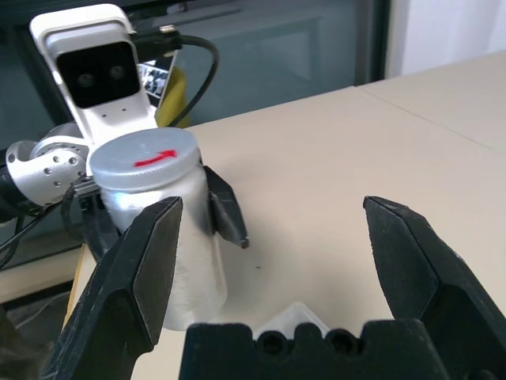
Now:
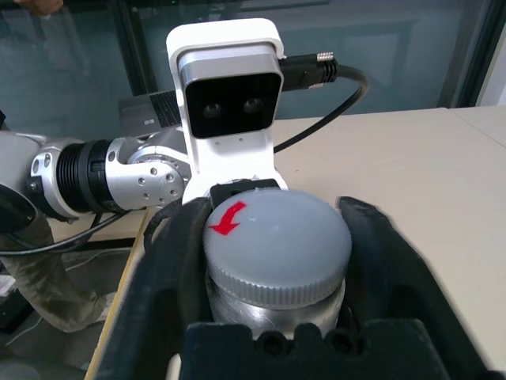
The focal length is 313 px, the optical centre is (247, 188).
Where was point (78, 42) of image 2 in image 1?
out of view
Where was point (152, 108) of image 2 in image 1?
hidden
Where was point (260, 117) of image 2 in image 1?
[133, 80]
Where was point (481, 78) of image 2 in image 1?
[384, 59]
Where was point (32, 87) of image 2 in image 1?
out of view
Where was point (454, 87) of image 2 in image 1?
[364, 71]
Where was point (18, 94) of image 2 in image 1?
out of view
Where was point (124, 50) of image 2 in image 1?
[38, 83]
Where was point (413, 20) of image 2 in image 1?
[313, 17]
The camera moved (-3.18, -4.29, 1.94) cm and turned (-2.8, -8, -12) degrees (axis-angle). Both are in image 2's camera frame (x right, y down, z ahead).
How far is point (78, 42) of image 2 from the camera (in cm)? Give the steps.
In image 1: out of view, so can't triangulate
Depth by eye ≈ 108.7 cm
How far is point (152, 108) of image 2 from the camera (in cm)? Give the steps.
In image 1: hidden, so can't triangulate
Depth by eye ≈ 77.5 cm
